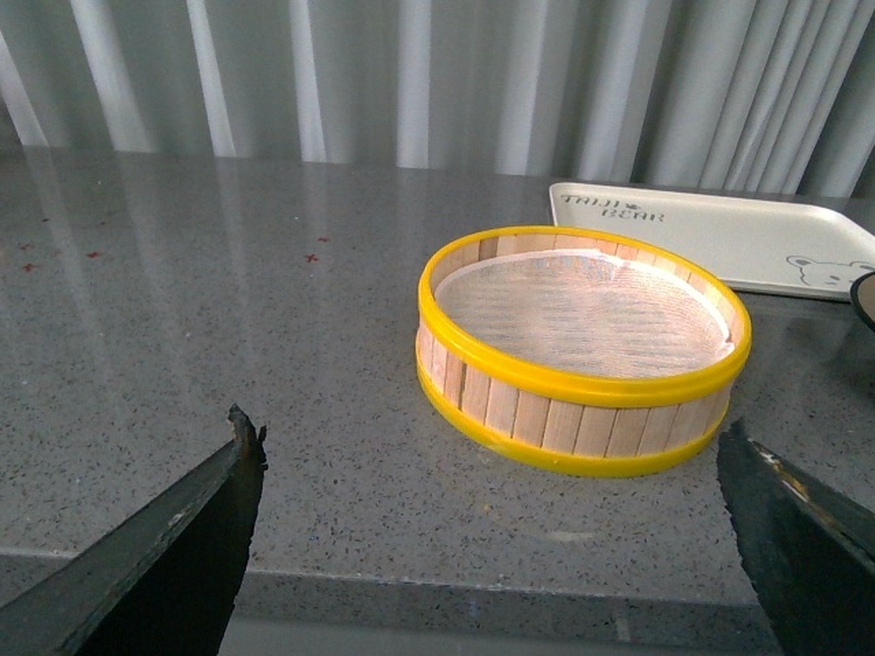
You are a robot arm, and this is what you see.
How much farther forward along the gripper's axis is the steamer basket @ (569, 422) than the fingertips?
~15.3 cm

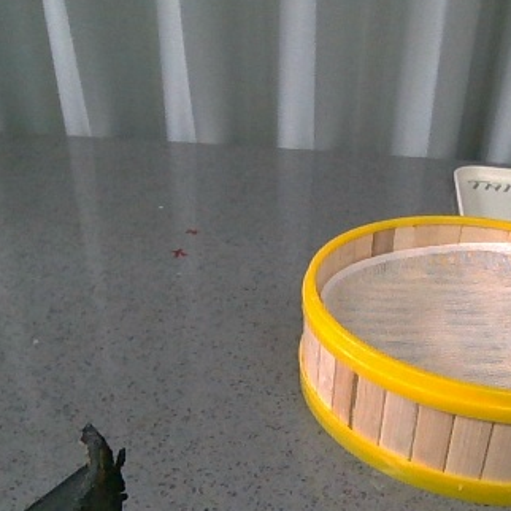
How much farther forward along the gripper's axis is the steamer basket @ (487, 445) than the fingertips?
~15.4 cm

